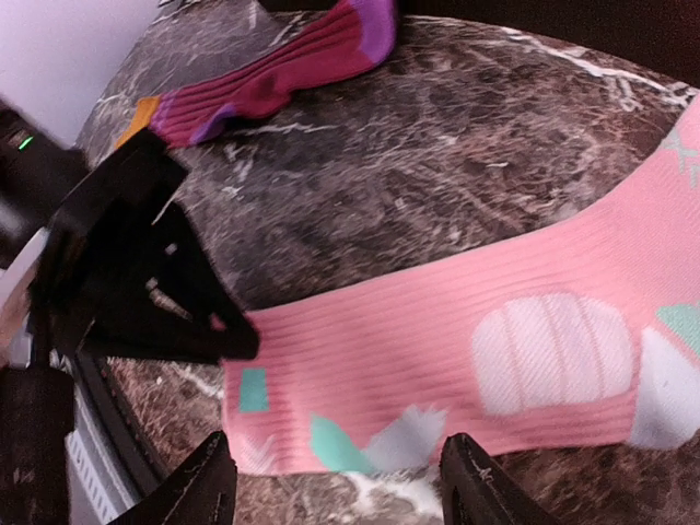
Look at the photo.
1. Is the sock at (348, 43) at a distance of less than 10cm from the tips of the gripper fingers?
no
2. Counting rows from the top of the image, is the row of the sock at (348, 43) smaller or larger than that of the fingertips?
smaller
